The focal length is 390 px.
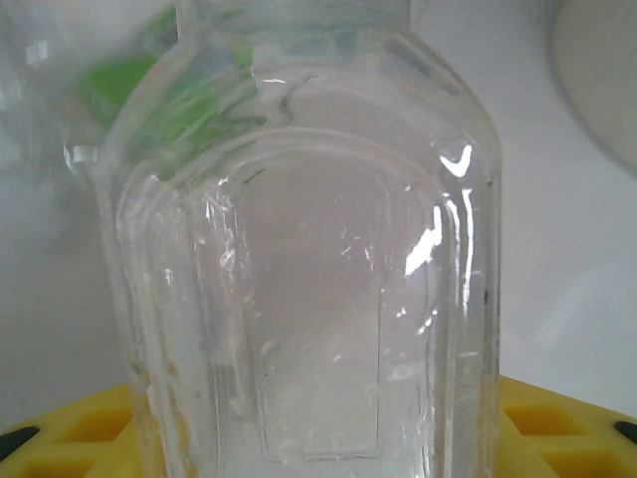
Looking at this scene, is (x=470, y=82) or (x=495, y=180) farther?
(x=470, y=82)

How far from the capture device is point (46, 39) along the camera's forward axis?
239mm

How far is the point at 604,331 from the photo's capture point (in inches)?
9.14

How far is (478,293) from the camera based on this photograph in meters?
0.230

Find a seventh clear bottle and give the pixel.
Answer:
[318, 279]

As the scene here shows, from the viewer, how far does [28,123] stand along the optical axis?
0.721 feet

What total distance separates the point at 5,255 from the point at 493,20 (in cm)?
37.2

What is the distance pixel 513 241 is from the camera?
0.244 m

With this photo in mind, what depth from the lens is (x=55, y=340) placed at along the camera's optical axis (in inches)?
7.26

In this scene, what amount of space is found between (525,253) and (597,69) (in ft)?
0.470

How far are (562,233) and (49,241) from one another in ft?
0.991

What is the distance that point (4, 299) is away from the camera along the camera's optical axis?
187 mm

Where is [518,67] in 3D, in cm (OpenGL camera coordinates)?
(15.4, 13.3, -30.1)

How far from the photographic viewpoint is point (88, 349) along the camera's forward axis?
0.608 ft

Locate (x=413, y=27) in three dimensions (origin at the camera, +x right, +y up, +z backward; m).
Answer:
(0.072, 0.162, -0.297)

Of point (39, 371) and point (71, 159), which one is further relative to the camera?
point (71, 159)

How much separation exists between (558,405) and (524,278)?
189 millimetres

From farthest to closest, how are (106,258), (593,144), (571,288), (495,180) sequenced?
(593,144)
(495,180)
(571,288)
(106,258)
